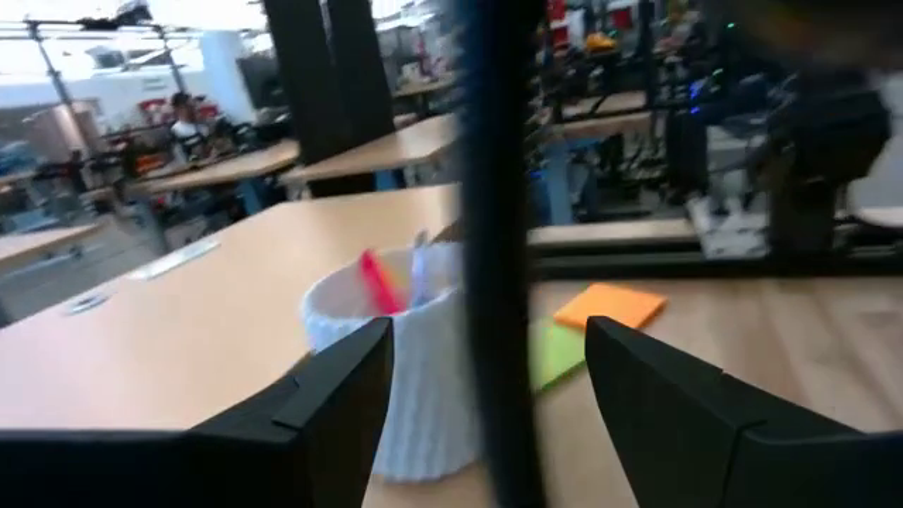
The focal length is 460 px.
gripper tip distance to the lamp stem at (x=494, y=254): 0.02 m
